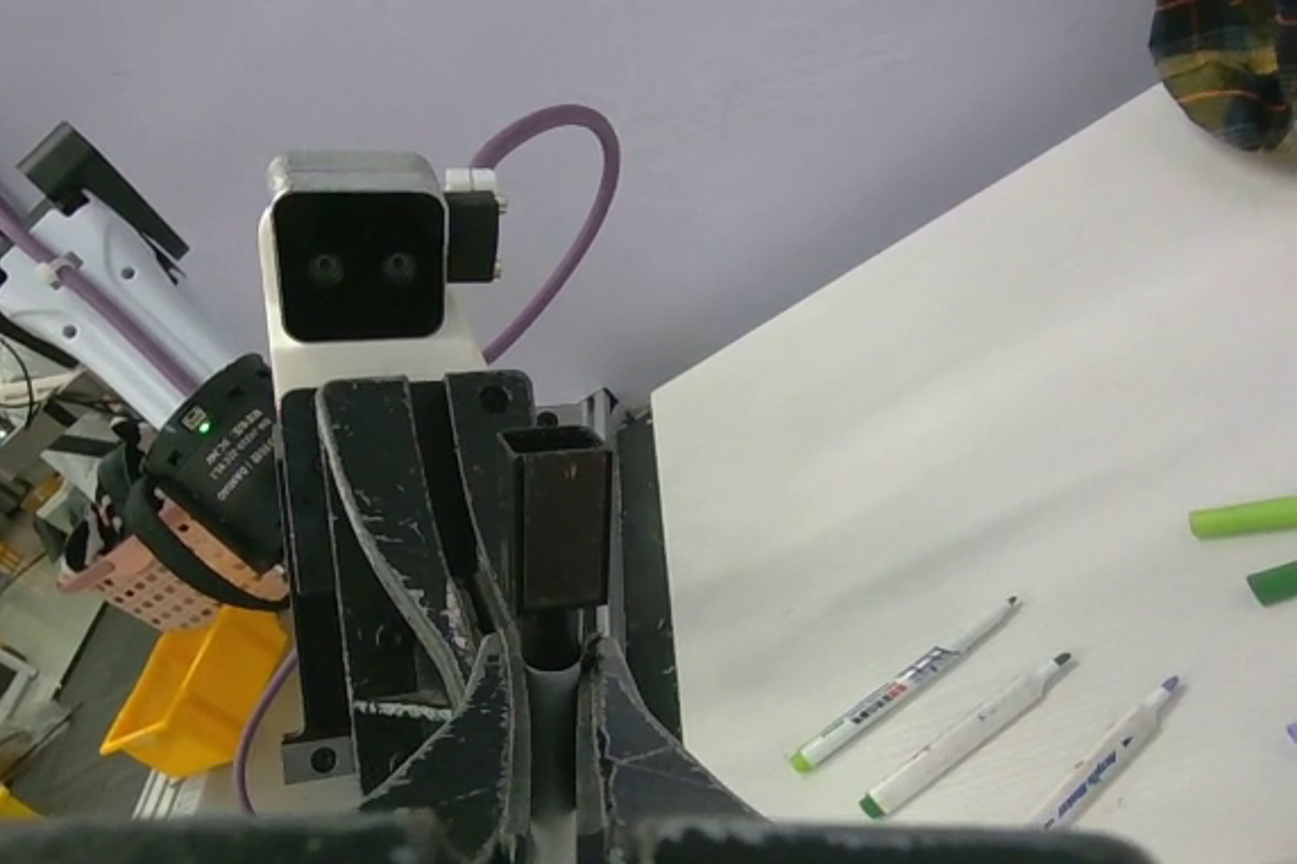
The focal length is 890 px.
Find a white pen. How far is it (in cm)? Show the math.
Pixel: (996, 713)
Endpoints: (867, 811), (1069, 657)
Size in the image = sqrt((1069 - 867)**2 + (811 - 657)**2) = 254 px
Physical size ~ 11.0 cm
Depth = focal length * physical size / size in the image = 890 * 11.0 / 254 = 38.5 cm
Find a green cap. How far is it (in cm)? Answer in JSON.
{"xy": [1275, 583], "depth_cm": 34.7}
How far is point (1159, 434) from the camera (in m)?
0.424
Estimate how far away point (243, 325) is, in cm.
78.2
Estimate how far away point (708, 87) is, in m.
0.635
